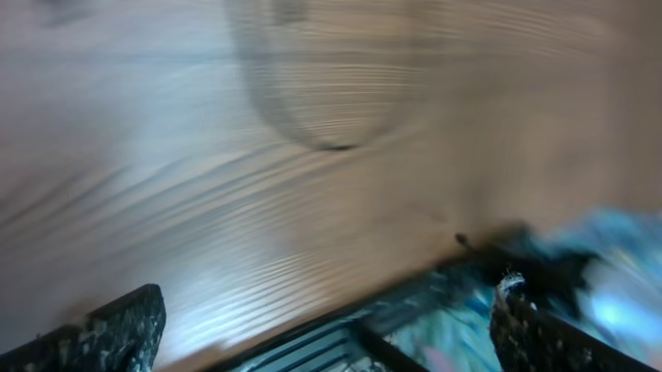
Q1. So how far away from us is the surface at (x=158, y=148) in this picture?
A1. 283 mm

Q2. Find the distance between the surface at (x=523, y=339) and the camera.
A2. 80 mm

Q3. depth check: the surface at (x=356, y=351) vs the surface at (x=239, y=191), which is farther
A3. The surface at (x=356, y=351)

